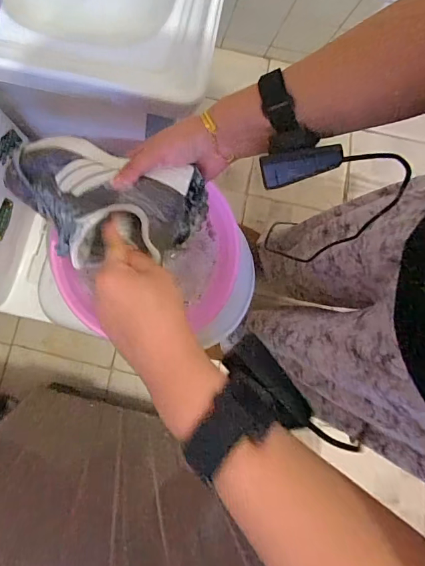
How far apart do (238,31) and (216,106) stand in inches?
42.54

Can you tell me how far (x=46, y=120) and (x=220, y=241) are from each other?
40.3 centimetres

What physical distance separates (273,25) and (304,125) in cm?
113.8

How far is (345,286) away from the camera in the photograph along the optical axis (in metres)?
0.794

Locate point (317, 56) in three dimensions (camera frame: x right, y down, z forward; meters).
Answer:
(0.094, -0.208, 0.349)

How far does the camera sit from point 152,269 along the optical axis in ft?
1.158

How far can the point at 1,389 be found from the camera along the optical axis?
1.216 metres

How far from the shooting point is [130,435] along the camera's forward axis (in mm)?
991

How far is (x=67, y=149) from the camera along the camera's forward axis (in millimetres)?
420

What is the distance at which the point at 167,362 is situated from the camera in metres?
0.311

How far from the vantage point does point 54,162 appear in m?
0.415

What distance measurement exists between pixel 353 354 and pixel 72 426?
0.633 m

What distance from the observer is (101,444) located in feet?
3.097

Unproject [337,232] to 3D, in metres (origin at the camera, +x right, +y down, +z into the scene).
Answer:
(0.210, -0.109, 0.774)

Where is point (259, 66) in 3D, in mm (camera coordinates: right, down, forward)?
(177, -824, 1422)

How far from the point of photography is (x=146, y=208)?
0.385 meters

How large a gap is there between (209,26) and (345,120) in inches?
12.01

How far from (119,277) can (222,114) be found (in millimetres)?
193
